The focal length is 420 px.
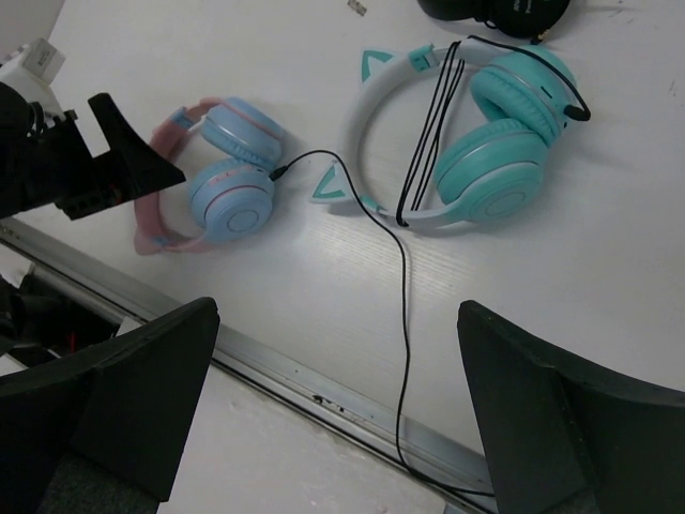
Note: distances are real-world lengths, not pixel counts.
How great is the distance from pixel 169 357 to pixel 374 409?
303mm

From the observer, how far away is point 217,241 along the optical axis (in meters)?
0.429

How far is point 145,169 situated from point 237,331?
18.9 centimetres

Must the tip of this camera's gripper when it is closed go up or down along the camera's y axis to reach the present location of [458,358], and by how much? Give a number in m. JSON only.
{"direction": "down", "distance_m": 0.071}

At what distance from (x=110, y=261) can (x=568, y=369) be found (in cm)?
57.6

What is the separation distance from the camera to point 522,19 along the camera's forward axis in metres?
0.367

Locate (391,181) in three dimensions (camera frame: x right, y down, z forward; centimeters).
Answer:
(3.8, -7.1, 41.2)

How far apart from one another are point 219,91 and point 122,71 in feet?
0.625

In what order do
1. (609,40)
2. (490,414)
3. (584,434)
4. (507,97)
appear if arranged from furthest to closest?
(609,40) > (507,97) > (490,414) > (584,434)

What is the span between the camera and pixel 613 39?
0.363 m

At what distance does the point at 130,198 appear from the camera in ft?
1.356

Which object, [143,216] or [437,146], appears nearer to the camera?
[437,146]

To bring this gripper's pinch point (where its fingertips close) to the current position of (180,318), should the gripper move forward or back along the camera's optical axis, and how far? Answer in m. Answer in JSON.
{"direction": "back", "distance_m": 0.031}

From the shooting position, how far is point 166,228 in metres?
0.512

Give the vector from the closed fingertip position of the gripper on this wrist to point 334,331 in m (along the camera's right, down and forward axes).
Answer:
(-0.011, 0.056, 0.260)

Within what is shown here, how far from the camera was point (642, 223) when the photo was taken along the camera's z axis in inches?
13.03

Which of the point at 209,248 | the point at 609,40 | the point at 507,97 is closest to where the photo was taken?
the point at 507,97

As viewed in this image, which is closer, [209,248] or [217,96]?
[209,248]

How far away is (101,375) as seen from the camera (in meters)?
0.081

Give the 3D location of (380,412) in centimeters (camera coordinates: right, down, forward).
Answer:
(2.6, 14.4, 38.0)

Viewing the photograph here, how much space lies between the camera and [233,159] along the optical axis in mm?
413

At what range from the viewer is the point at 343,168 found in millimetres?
407

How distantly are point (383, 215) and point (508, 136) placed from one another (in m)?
0.130

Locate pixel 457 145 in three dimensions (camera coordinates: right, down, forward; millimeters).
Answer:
(81, -84, 323)

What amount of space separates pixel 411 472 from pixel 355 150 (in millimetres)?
302

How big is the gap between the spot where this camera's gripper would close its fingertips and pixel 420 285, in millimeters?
247

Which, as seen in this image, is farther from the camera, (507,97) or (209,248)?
(209,248)
